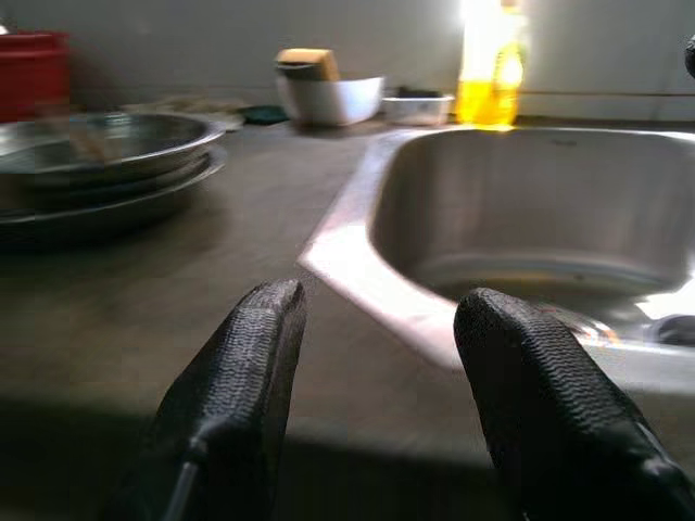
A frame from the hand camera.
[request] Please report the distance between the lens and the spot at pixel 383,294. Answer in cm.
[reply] 20 cm.
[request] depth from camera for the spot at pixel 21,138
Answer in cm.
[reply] 31 cm.
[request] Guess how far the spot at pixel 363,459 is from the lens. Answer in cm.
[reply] 13 cm.
